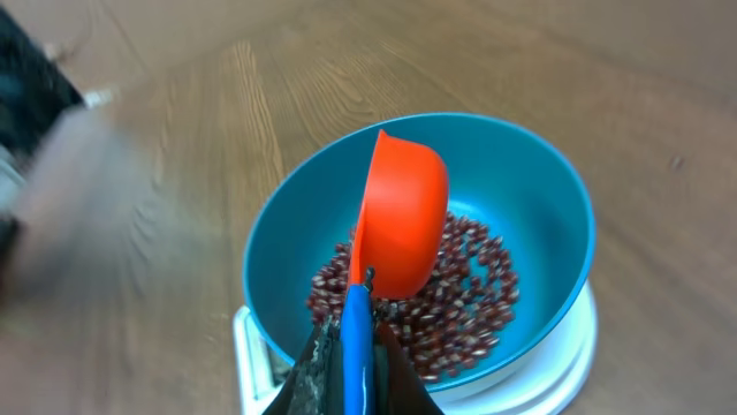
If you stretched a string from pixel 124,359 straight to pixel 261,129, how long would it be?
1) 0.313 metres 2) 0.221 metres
1

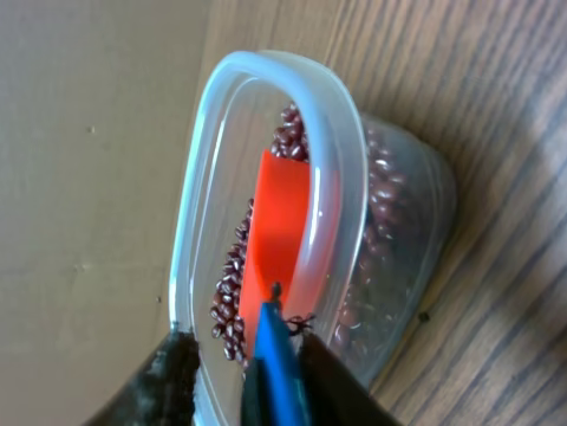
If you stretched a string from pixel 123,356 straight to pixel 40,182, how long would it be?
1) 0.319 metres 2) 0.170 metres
1

